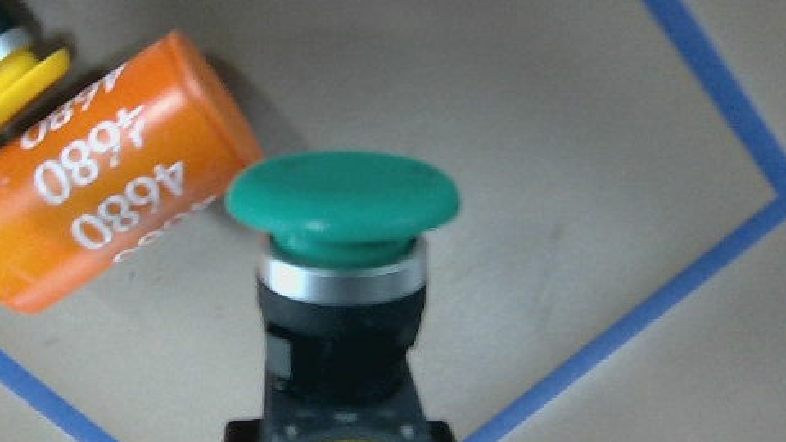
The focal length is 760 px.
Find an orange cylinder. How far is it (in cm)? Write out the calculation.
Position in the image: (148, 144)
Endpoints: (52, 114), (140, 246)
Apparent span = sqrt((140 - 52)^2 + (246 - 114)^2) = 159 px
Real span ≈ 4.3 cm
Depth = focal length * real span / apparent span = 760 * 4.3 / 159 = 20.6 cm
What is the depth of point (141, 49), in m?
0.230
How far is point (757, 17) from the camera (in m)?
0.241
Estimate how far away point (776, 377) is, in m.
0.288
